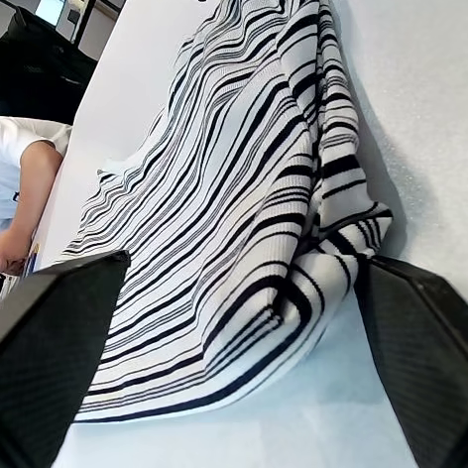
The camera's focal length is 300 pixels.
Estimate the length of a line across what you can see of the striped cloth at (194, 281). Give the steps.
True size ≈ 25.1 cm
Edge pixels: (106, 421), (339, 53)
Size in the image = sqrt((339 - 106)^2 + (421 - 53)^2) = 436 px
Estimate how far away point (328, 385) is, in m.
0.099
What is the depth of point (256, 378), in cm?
9.8
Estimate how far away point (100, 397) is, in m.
0.213
